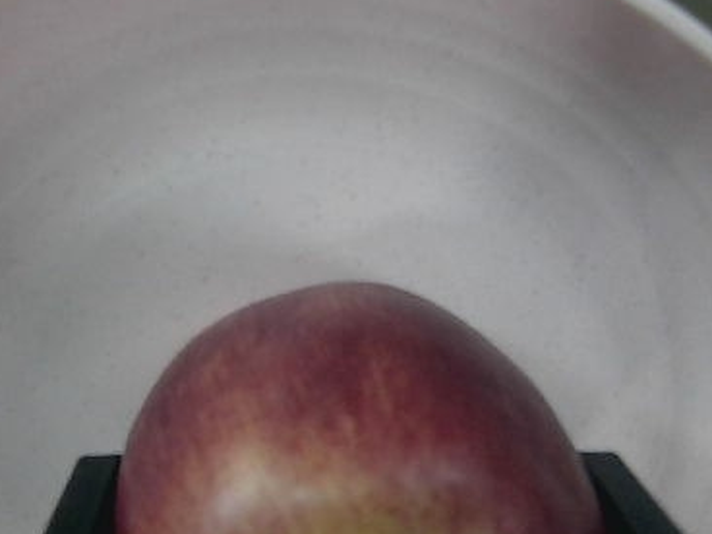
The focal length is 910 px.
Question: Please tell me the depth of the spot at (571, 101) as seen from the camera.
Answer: 15 cm

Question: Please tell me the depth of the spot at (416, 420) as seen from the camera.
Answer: 11 cm

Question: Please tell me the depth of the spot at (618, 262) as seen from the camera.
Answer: 17 cm

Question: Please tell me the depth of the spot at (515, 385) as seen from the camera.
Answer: 13 cm

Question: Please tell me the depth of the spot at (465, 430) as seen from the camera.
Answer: 11 cm

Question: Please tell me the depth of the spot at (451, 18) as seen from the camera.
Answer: 14 cm

